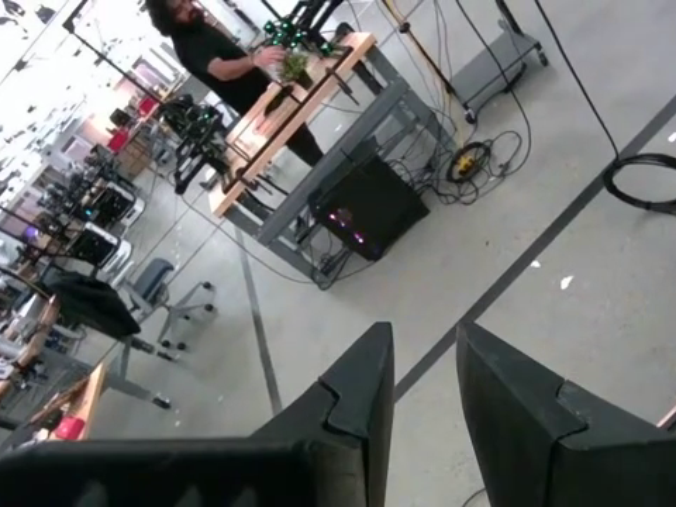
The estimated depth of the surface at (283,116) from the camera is 2.46 m.
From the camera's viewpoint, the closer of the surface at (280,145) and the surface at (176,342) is the surface at (280,145).
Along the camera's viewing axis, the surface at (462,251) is 2.18 m out.
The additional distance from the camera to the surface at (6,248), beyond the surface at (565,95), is 2.05 m.
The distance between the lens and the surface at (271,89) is 2.68 m.
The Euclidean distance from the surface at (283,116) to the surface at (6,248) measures 3.33 m.
